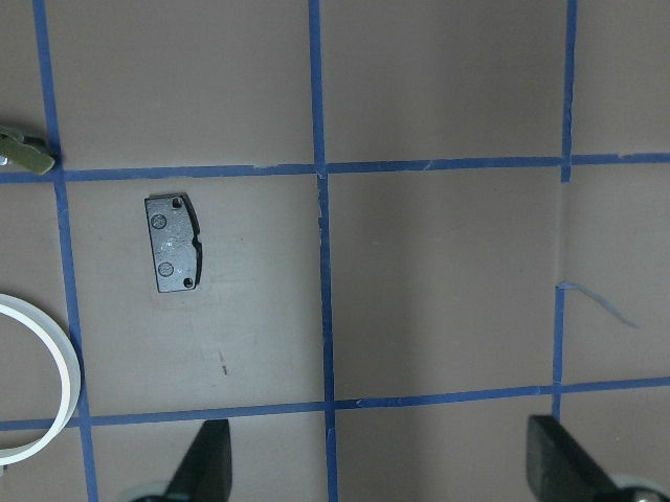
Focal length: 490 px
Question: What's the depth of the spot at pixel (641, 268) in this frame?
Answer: 50.2 centimeters.

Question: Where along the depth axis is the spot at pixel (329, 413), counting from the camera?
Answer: 49.6 centimeters.

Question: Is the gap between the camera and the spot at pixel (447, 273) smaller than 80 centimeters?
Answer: Yes.

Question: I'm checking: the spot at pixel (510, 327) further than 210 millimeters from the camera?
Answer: Yes.

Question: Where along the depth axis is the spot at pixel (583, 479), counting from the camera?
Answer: 11.1 centimeters.

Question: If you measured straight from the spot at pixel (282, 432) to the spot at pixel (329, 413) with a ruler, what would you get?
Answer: 5.2 centimeters.

